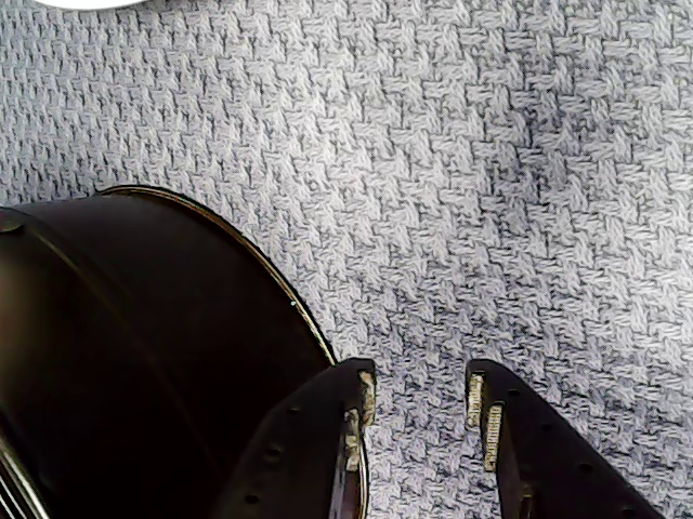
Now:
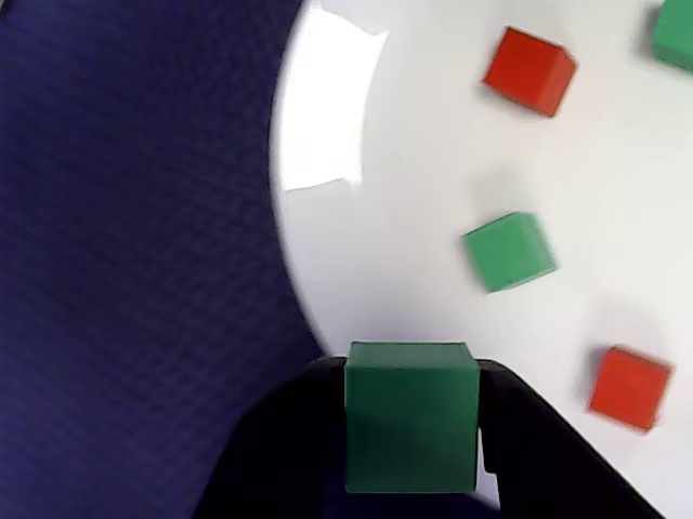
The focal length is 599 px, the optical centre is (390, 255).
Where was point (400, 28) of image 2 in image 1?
out of view
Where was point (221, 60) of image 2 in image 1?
out of view
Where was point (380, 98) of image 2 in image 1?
out of view
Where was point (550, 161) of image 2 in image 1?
out of view
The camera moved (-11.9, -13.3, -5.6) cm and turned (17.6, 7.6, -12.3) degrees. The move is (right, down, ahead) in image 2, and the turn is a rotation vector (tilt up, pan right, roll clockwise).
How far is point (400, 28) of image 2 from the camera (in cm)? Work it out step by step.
Match in image 1: out of view, so can't triangulate
Depth by eye ≈ 22.7 cm
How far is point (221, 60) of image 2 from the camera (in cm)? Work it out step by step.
Match in image 1: out of view, so can't triangulate
Depth by eye ≈ 24.2 cm
